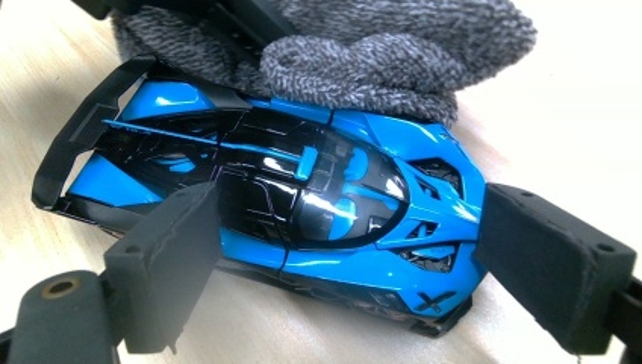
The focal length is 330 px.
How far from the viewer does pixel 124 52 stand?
0.440 feet

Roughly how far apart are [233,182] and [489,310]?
90 mm

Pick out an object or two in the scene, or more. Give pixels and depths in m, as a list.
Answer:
- blue toy car (303, 188): 0.095 m

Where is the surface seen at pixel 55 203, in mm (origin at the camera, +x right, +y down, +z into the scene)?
(-80, 6, 99)

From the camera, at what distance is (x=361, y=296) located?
9.1 centimetres

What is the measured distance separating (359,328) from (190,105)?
9.5 cm

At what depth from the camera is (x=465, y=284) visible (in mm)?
88

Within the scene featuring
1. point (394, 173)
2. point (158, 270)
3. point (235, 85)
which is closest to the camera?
point (158, 270)

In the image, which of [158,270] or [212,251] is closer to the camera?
[158,270]

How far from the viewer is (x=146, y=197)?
9.4 centimetres

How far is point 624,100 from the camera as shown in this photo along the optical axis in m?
0.141

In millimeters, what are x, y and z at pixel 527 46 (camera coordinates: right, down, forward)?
(61, -40, 96)

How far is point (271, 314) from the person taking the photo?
0.360 ft

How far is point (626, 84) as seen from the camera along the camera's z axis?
0.477 feet

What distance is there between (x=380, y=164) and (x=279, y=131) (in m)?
0.034

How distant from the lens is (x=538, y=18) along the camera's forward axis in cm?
17.0

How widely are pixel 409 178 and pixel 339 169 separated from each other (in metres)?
0.022

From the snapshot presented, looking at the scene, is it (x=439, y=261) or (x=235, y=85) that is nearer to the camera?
(x=439, y=261)
